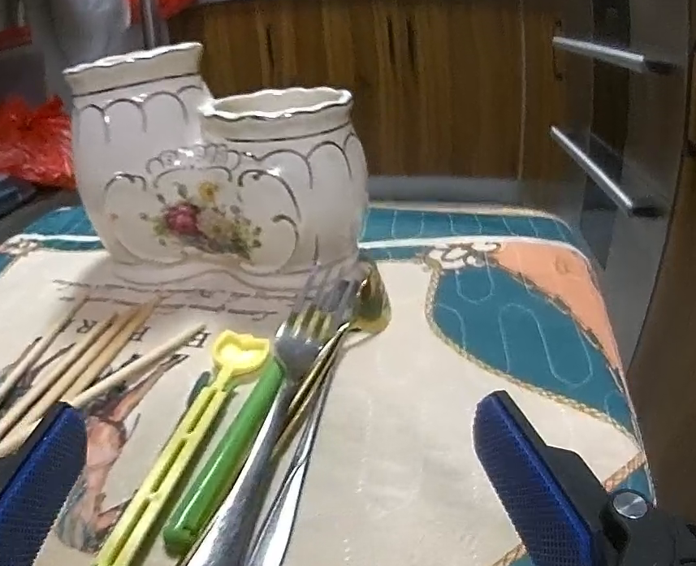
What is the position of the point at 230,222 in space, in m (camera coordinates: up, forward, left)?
(0.031, 0.249, 0.060)

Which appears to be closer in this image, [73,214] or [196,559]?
[196,559]

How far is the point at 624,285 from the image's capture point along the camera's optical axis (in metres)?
0.761

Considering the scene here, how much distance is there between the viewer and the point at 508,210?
35.5 cm

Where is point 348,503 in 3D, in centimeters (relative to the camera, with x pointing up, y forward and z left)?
(-7.1, 15.1, -0.2)

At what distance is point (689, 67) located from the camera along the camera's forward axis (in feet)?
1.576

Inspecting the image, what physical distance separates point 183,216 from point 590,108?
3.018 feet

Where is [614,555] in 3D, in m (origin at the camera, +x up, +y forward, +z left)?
(-0.043, 0.063, -0.044)

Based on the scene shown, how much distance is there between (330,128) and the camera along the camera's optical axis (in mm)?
240

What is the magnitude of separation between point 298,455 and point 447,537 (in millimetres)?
61

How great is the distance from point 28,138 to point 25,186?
7.8cm

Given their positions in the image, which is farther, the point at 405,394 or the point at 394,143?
the point at 394,143

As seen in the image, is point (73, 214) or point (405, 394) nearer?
point (405, 394)

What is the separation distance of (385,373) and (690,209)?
54.7 cm

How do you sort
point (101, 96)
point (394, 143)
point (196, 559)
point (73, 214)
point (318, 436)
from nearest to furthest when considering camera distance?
point (196, 559) < point (318, 436) < point (101, 96) < point (73, 214) < point (394, 143)

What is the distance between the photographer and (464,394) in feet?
0.643

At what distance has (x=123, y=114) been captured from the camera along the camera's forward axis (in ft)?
0.749

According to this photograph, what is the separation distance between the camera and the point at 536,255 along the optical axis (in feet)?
0.950

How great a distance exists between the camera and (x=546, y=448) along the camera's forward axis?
0.297 feet

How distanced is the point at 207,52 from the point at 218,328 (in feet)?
5.292

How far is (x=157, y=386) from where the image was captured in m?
0.202

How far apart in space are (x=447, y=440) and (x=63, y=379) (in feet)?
0.553

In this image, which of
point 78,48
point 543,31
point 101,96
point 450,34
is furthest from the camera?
point 450,34
